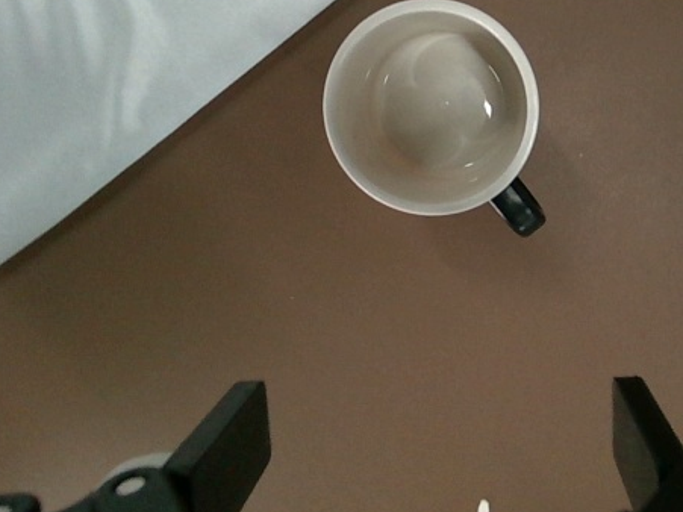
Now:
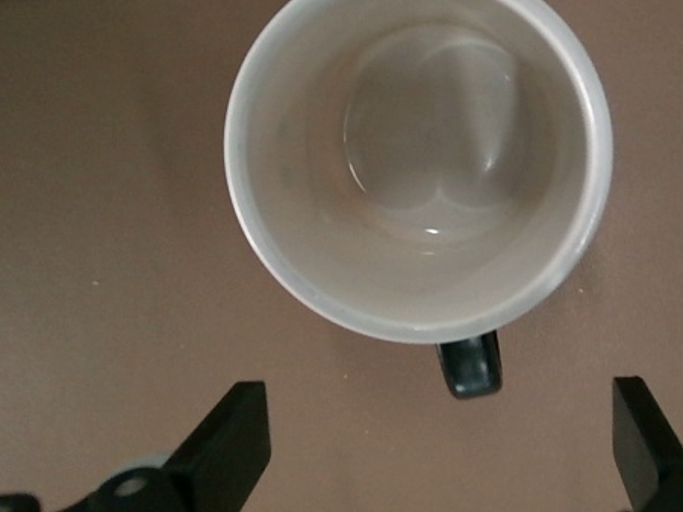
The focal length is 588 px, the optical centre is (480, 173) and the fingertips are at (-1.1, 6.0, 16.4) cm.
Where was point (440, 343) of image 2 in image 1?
[491, 200]
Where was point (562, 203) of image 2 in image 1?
[524, 104]
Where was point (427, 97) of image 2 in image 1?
[428, 85]
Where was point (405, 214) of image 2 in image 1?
[449, 162]
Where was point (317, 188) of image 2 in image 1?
[392, 168]
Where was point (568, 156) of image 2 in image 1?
[517, 77]
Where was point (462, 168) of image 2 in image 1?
[469, 117]
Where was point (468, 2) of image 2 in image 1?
[418, 19]
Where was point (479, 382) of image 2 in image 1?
[530, 220]
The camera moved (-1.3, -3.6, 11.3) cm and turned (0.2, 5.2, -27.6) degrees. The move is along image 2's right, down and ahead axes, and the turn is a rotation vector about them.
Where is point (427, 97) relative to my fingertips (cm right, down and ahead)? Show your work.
In image 1: (428, 85)
Lens distortion: small
Without the rotation = (428, 85) rotated by (-0.2, -5.2, 27.6) degrees = (423, 59)
Disparity in y = 59 - 97 = -38 px
Pixels from centre = 59 - 173 = -114 px
Depth = (focal length * move down - pixels from centre * move ahead) / disparity = (588 * (-3.6) - (-114) * 11.3) / (-38) = (-2116.8 - (-1288.2)) / (-38) = -828.6 / (-38) = 21.8 cm
Right of the camera = (x - centre x) * depth / focal length = (427 - 480) * 21.8 / 588 = -2.0 cm
Down from the camera = (y - centre y) * depth / focal length = (97 - 173) * 21.8 / 588 = -2.8 cm
From the fingertips = (right, down, depth) - fingertips = (-2.0, -2.8, 21.8) - (-1.1, 6.0, 16.4) = (-0.9, -8.8, 5.4) cm
Would the fingertips close on that exact spot? no
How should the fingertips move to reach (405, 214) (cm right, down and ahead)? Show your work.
In image 1: (449, 162)
Lens distortion: small
Without the rotation = (449, 162) rotated by (-0.2, -5.2, 27.6) degrees = (405, 138)
Disparity in y = 138 - 214 = -76 px
Pixels from centre = 138 - 173 = -35 px
Depth = (focal length * move down - pixels from centre * move ahead) / disparity = (588 * (-3.6) - (-35) * 11.3) / (-76) = (-2116.8 - (-395.5)) / (-76) = -1721.3 / (-76) = 22.6 cm
Right of the camera = (x - centre x) * depth / focal length = (405 - 480) * 22.6 / 588 = -2.9 cm
Down from the camera = (y - centre y) * depth / focal length = (214 - 173) * 22.6 / 588 = 1.6 cm
From the fingertips = (right, down, depth) - fingertips = (-2.9, 1.6, 22.6) - (-1.1, 6.0, 16.4) = (-1.8, -4.4, 6.2) cm
Would the fingertips close on that exact spot? no
